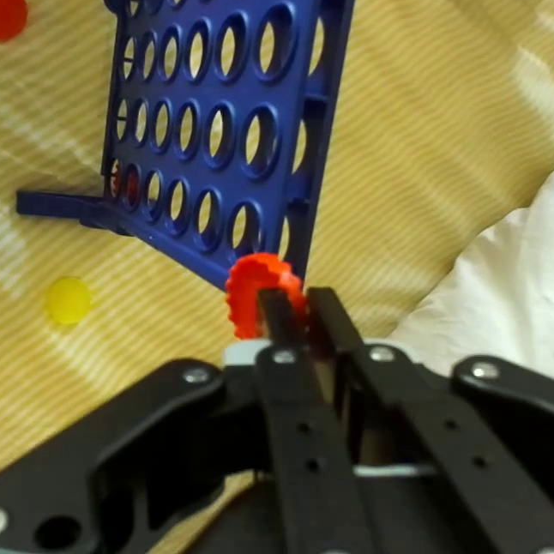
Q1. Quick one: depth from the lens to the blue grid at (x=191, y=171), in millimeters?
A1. 275

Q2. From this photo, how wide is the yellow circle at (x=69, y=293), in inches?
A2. 1.2

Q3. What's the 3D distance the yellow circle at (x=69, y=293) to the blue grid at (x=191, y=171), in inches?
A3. 7.4

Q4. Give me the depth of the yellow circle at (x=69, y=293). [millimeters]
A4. 431

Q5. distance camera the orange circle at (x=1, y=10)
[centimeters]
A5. 37.6

